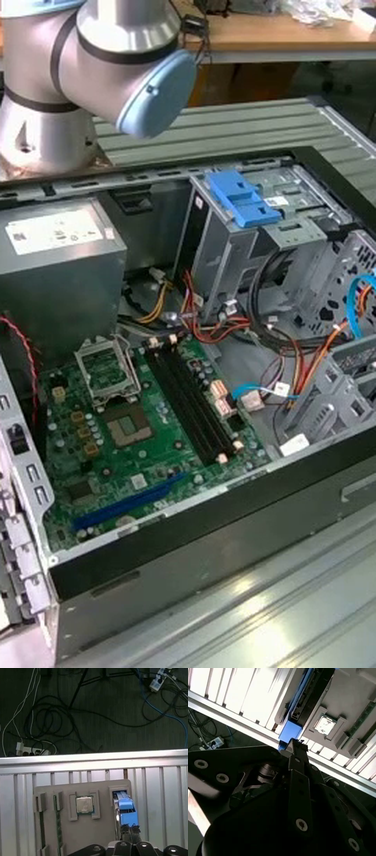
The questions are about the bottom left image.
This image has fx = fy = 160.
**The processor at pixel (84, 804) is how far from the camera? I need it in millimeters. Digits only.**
331

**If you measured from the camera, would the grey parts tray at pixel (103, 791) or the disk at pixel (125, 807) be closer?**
disk

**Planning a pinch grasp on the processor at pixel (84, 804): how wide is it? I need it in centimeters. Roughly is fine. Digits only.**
3

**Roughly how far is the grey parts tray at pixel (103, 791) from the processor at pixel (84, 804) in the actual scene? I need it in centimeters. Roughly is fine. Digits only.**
5

